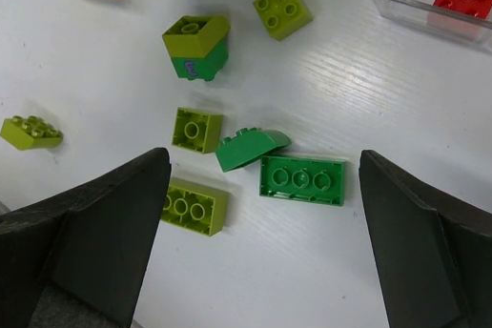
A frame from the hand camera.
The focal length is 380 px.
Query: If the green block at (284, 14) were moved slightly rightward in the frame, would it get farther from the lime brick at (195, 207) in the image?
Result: yes
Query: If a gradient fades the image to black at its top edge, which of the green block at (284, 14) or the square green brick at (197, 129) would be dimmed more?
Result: the green block
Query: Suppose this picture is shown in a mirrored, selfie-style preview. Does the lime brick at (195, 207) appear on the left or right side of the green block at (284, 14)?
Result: right
